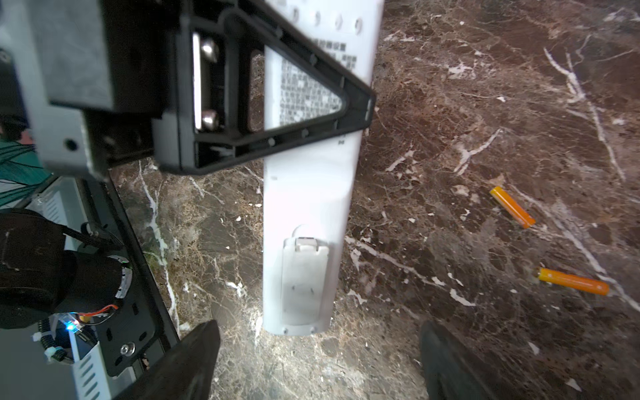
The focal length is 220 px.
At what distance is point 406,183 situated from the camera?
25.6 centimetres

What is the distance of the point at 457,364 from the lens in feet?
0.224

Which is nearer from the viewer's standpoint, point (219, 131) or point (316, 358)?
point (219, 131)

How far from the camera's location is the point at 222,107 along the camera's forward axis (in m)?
0.086

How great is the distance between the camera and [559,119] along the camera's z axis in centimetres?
23.9

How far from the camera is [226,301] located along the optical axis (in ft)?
0.854

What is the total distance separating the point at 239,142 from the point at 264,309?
104 millimetres

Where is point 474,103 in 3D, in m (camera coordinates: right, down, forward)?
(0.189, -0.117, 0.269)

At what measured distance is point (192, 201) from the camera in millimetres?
327

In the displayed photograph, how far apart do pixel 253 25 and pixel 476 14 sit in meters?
0.396

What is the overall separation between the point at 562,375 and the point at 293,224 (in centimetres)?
23.7

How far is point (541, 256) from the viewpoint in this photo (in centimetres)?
20.2

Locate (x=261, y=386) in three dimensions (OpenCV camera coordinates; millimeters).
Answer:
(-55, 166, 221)

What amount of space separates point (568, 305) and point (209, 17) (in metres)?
0.300

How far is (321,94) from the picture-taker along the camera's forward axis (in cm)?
9.8

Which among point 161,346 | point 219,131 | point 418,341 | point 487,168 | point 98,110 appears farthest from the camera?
point 161,346

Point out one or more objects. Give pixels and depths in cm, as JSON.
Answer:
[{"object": "cover latch", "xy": [307, 242], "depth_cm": 12.5}]

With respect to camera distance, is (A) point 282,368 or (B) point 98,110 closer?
(B) point 98,110
